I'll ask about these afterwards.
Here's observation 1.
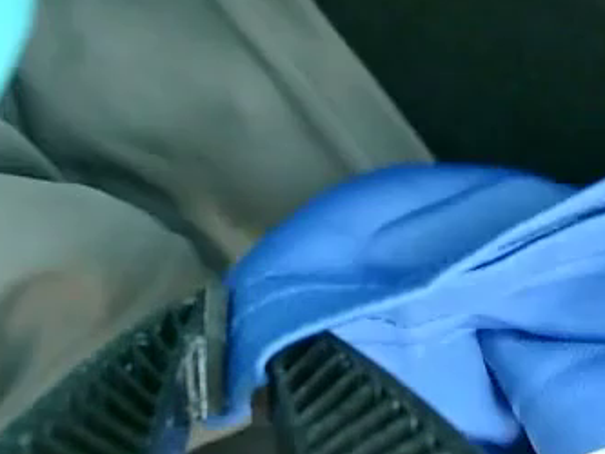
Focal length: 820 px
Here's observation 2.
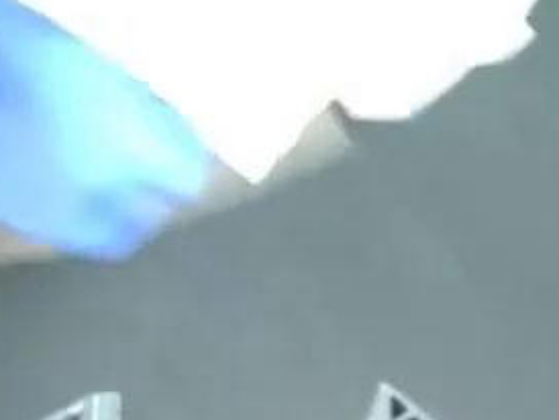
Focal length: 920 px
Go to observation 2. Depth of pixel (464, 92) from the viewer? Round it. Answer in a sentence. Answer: From where the picture was taken, pixel (464, 92) is about 34 centimetres away.
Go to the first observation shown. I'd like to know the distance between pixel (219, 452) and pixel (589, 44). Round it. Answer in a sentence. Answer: The estimated distance from pixel (589, 44) to pixel (219, 452) is 15 centimetres.
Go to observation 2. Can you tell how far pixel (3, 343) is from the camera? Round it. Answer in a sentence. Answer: Pixel (3, 343) lies at roughly 32 centimetres from the camera.
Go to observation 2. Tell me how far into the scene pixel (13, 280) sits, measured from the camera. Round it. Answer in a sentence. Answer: The distance between the camera and pixel (13, 280) comes out to 33 centimetres.
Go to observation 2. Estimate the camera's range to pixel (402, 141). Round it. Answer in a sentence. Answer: The estimated depth of pixel (402, 141) from the camera is 34 centimetres.
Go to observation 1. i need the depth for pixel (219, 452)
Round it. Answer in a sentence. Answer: From where the picture was taken, pixel (219, 452) is about 23 centimetres away.
